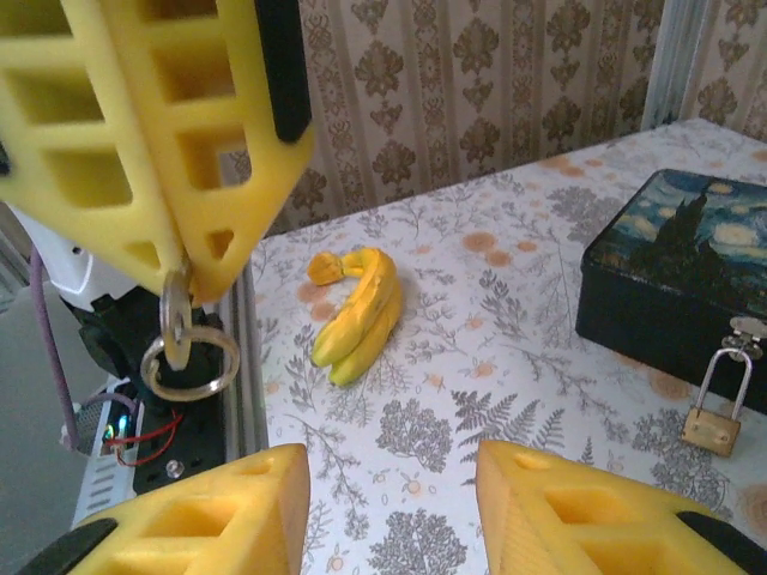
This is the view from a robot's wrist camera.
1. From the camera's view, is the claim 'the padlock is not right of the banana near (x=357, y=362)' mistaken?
yes
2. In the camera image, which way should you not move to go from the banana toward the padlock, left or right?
left
